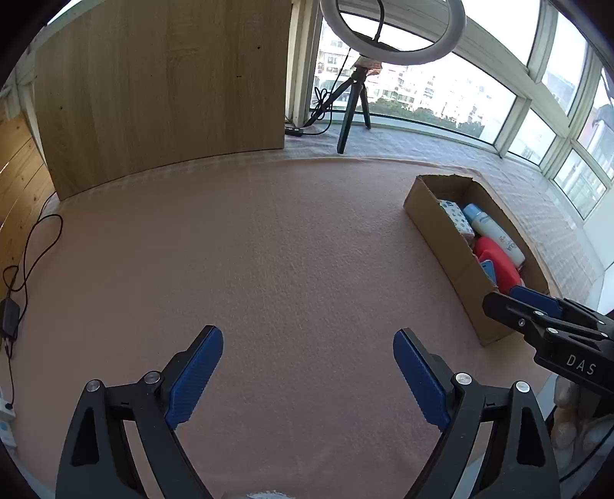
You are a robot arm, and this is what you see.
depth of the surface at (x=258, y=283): 256 millimetres
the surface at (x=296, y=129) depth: 465 millimetres
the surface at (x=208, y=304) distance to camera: 235 millimetres
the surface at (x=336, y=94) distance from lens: 419 millimetres
